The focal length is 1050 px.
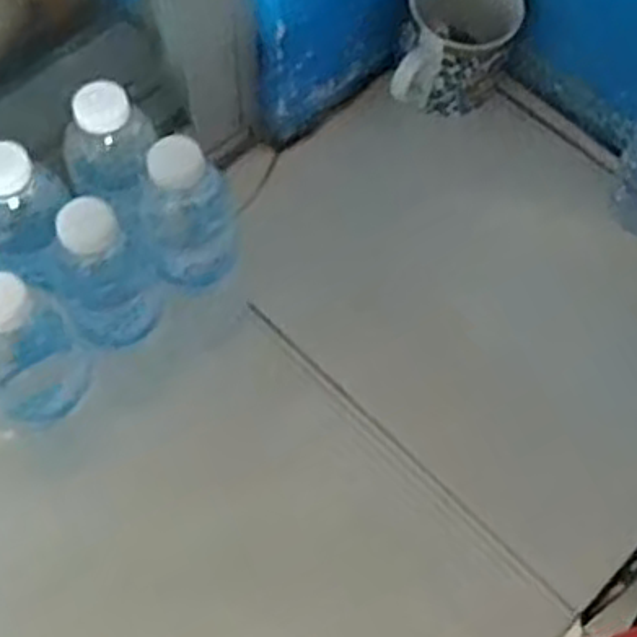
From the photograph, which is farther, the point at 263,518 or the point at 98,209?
the point at 263,518

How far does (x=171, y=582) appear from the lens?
71.3 centimetres

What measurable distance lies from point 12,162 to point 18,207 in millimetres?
29

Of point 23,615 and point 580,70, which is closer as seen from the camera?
point 23,615

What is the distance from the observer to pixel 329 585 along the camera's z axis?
0.727 m

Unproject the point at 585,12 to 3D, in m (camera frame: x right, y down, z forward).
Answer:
(0.201, -0.230, 0.766)

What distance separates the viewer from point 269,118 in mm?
823

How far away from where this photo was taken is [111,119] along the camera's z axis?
0.611 meters

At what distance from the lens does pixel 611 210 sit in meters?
0.858

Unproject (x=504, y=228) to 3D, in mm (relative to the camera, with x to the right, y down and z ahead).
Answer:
(168, -81, 938)

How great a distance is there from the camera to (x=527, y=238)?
92.9cm

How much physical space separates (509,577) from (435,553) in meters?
0.052

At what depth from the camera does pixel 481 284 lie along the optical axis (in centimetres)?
97.5

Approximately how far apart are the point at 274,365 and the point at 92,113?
236mm

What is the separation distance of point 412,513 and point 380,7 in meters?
0.391

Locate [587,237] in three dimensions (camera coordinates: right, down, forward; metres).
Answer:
(0.232, -0.070, 0.890)

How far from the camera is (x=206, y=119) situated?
761 millimetres

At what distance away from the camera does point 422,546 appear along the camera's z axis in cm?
72.7

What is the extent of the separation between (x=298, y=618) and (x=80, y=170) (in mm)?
329

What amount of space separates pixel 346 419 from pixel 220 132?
9.25 inches

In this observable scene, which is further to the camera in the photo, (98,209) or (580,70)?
(580,70)

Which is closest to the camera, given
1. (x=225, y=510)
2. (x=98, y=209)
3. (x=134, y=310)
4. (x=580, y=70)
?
(x=98, y=209)

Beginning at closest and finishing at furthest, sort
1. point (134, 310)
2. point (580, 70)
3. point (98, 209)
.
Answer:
point (98, 209)
point (134, 310)
point (580, 70)
